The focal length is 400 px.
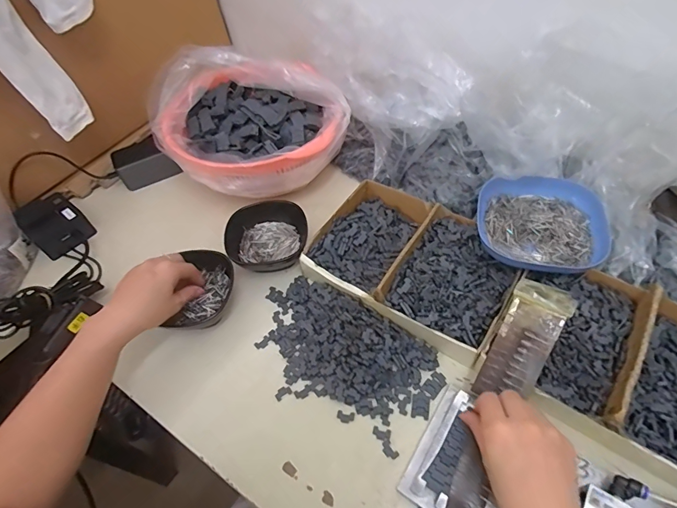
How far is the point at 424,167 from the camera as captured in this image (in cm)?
56.9

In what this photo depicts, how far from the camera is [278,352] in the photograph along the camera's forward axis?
46.6cm

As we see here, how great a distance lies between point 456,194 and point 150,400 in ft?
1.46

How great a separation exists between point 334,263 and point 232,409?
20.4 centimetres

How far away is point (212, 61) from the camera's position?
0.60 m

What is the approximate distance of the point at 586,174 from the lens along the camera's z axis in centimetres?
49.6

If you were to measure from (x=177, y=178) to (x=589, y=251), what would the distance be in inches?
23.94

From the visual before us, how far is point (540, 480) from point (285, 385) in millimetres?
258

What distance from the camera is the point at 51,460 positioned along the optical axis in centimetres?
36.1

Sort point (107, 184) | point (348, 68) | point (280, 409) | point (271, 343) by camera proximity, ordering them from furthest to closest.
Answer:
point (107, 184) → point (348, 68) → point (271, 343) → point (280, 409)

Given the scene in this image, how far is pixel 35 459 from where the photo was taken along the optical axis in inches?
13.88

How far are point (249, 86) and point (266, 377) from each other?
451 mm

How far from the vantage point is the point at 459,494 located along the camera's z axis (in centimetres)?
35.1

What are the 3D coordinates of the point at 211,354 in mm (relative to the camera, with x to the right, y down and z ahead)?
(-152, 121, 477)

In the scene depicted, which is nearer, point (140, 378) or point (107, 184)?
point (140, 378)

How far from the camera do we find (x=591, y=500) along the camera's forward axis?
1.077ft

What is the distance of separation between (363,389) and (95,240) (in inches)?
18.30

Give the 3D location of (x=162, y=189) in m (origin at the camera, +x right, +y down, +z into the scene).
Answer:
(-0.291, -0.107, 0.662)

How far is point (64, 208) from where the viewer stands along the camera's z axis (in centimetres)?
56.8

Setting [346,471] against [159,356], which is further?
[159,356]

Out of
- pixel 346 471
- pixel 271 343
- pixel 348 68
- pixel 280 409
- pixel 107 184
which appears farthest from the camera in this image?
pixel 107 184

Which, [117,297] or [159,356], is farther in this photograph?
[159,356]

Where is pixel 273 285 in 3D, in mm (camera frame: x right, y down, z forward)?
(-86, 42, 523)
